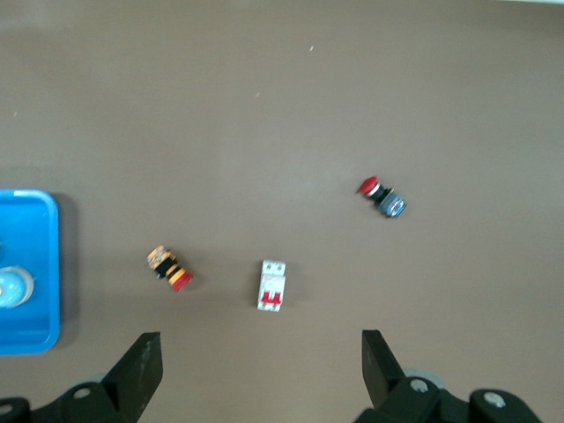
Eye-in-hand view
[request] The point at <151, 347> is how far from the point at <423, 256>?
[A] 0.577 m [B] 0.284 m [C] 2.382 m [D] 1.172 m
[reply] A
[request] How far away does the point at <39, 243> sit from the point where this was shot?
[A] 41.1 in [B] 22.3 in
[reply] B
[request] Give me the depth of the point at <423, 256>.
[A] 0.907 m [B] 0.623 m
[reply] B
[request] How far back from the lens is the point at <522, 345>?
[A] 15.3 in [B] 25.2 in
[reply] B
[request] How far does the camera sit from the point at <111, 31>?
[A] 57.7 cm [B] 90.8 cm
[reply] A
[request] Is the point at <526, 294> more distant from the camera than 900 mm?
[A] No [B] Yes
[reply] A
